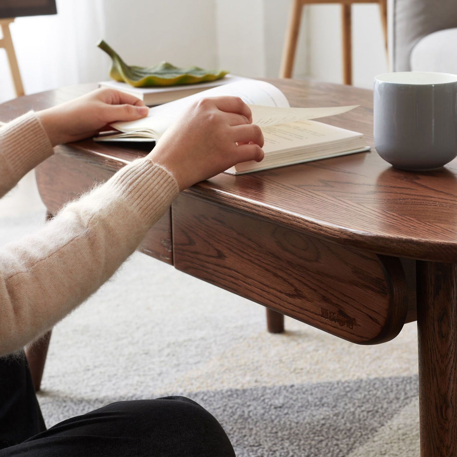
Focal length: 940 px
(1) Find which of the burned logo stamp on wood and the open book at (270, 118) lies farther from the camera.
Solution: open book
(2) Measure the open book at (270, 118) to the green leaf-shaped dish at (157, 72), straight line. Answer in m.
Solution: 0.409
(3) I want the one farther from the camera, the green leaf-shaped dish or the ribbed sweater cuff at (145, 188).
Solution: green leaf-shaped dish
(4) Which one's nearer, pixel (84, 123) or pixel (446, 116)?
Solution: pixel (446, 116)
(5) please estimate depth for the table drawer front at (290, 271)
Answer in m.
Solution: 0.912
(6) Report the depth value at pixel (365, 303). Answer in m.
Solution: 0.857
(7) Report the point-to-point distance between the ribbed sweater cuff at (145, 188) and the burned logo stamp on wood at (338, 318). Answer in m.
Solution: 0.223
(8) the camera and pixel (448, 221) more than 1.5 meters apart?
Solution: no
